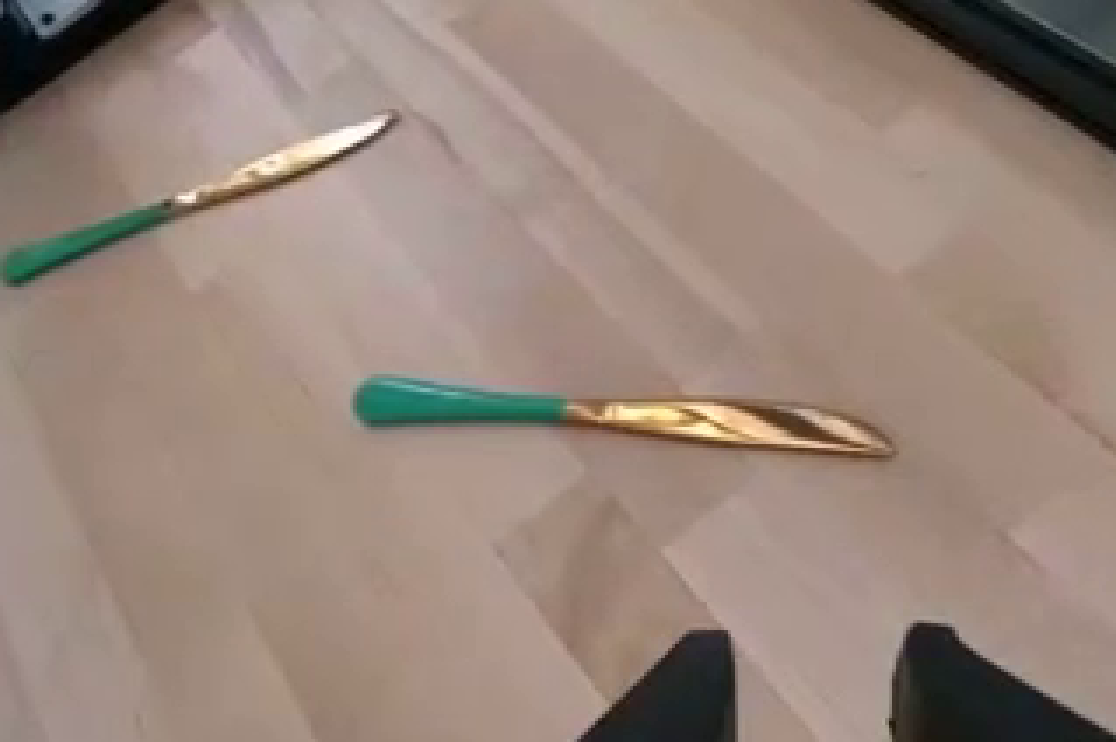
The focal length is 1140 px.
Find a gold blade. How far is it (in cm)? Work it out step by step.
Position in the image: (781, 428)
Edge pixels: (568, 410), (881, 434)
Size in pixels = √((881 − 568)² + (434 − 410)²) = 314 px
Physical size ≈ 12.5 cm
Distance = focal length × physical size ÷ size in pixels = 1140 × 12.5 ÷ 314 = 45.4 cm
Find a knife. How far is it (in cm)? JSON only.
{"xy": [400, 400], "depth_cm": 47.7}
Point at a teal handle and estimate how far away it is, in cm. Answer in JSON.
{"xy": [43, 257], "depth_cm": 59.7}
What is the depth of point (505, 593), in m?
0.42
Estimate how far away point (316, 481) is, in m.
0.47
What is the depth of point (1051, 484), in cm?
38.6
